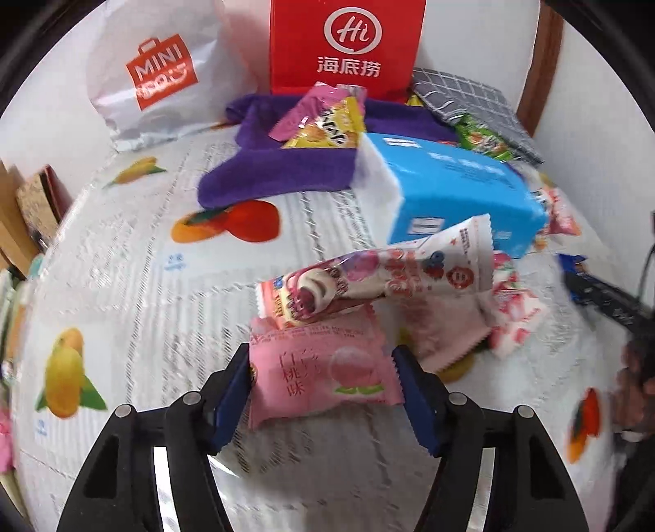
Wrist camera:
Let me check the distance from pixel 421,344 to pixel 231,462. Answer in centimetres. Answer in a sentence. The estimated distance from pixel 231,462 to pixel 421,344 is 11.2 cm.
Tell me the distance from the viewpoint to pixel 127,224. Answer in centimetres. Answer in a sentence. The range from the camera to pixel 127,224 is 16.6 cm.
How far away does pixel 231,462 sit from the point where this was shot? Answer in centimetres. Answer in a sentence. The distance from the camera to pixel 231,462 is 8.6 cm.
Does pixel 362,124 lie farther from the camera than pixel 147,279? yes
